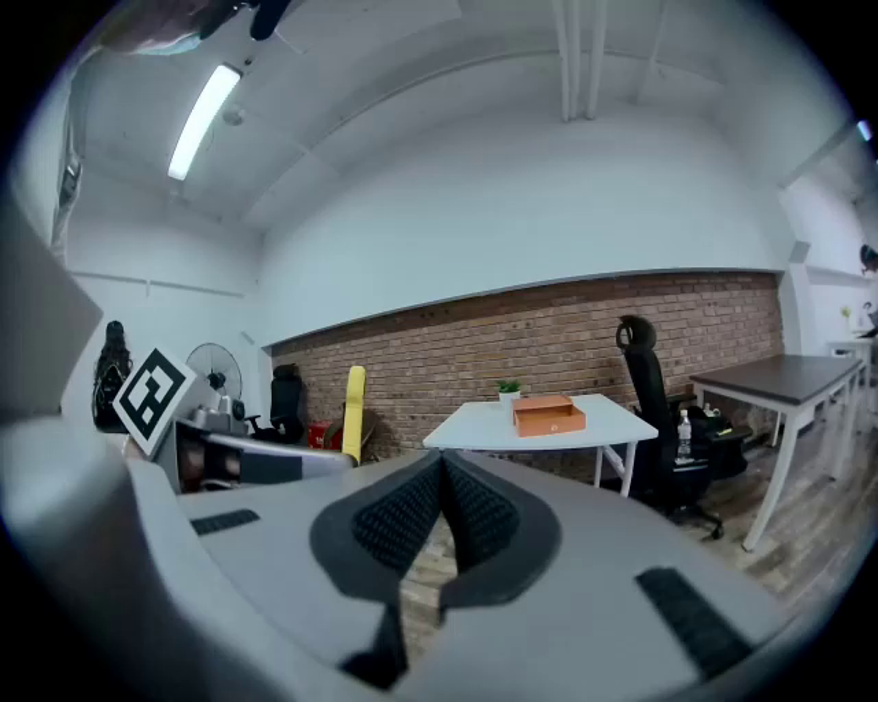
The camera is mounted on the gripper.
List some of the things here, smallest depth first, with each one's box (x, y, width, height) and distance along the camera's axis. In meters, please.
1. yellow board: [342, 366, 24, 97], 0.165 m
2. orange box: [513, 395, 73, 42], 0.784 m
3. small potted plant: [497, 380, 24, 34], 0.984 m
4. red box: [307, 421, 36, 30], 1.711 m
5. black office chair: [246, 363, 59, 81], 2.031 m

